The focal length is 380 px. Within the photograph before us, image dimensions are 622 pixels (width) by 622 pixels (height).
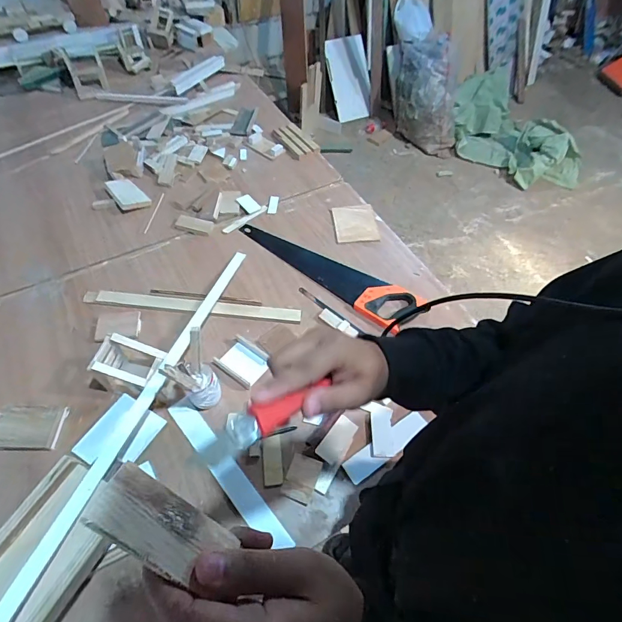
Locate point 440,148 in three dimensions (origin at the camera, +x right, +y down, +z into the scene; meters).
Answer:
(0.831, -1.043, 2.453)

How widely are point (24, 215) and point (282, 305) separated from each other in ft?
2.454

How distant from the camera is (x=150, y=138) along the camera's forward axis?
1.233 m

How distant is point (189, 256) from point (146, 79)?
1.005m

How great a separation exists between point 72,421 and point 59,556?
0.264 m

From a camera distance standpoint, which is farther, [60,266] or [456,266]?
[456,266]

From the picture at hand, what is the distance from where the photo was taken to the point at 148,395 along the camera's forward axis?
689 mm

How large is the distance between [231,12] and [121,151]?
1.426 metres

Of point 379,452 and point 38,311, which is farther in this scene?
point 38,311

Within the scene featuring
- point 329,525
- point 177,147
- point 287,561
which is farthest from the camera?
point 177,147

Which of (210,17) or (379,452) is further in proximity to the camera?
(210,17)

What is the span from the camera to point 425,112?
2342mm

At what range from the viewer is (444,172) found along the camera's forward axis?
7.752 feet

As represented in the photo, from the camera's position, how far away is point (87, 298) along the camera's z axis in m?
0.881

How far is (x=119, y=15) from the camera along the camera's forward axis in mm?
1659

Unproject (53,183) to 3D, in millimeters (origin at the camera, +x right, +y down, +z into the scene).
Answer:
(-761, -378, 1125)

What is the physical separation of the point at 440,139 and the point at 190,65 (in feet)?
5.269

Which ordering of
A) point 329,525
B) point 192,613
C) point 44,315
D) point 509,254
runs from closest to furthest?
1. point 192,613
2. point 329,525
3. point 44,315
4. point 509,254

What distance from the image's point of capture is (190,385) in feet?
2.185

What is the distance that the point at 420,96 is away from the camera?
229.8 centimetres

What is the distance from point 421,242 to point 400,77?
1.131 metres

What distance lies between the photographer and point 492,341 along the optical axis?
0.419 meters

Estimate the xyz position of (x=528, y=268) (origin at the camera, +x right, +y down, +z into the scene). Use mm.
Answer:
(1150, -226, 2011)
